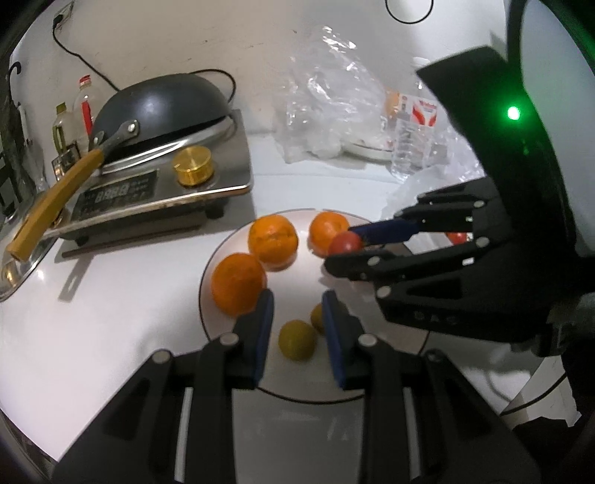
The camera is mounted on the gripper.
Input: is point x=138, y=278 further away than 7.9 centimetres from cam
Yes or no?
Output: Yes.
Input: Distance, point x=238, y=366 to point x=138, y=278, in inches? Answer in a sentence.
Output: As the crow flies, point x=238, y=366 to point x=138, y=278 is 7.6 inches.
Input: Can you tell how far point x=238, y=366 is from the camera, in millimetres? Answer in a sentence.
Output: The camera is separated from point x=238, y=366 by 68 millimetres.
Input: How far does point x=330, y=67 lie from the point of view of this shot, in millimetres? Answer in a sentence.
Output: The range from the camera to point x=330, y=67 is 280 millimetres.
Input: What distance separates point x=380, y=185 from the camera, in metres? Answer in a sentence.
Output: Seen from the camera, point x=380, y=185 lies at a depth of 0.349 metres.
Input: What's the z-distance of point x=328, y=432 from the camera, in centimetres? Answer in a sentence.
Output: The estimated depth of point x=328, y=432 from the camera is 10.5 centimetres.
